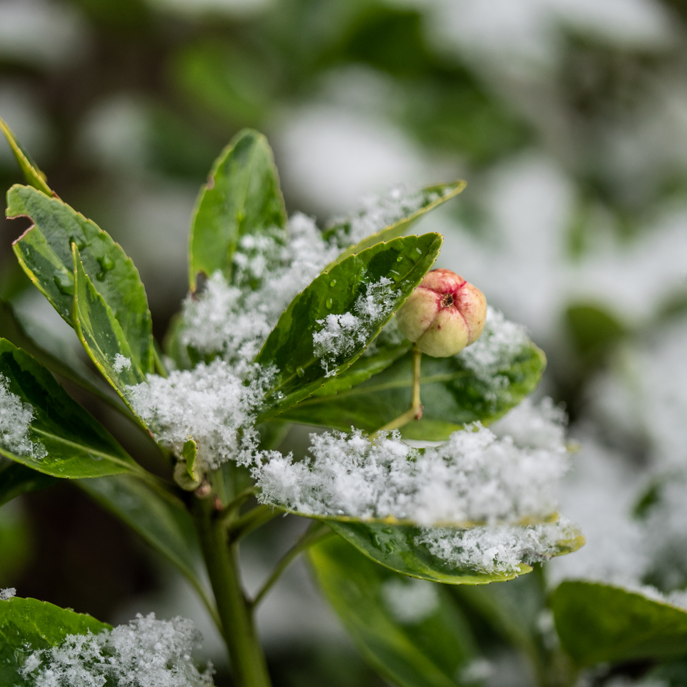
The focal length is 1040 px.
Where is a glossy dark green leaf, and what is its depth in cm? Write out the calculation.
Location: (437, 394)
Endpoints: (283, 415), (541, 376)
Apparent span = sqrt((541 - 283)**2 + (415 - 376)**2) = 261 px
Real span ~ 2.9 cm
Depth = focal length * real span / apparent span = 1040 * 2.9 / 261 = 11.6 cm
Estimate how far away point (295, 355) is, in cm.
10.3
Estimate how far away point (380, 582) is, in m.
0.147
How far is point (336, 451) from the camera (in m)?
0.101
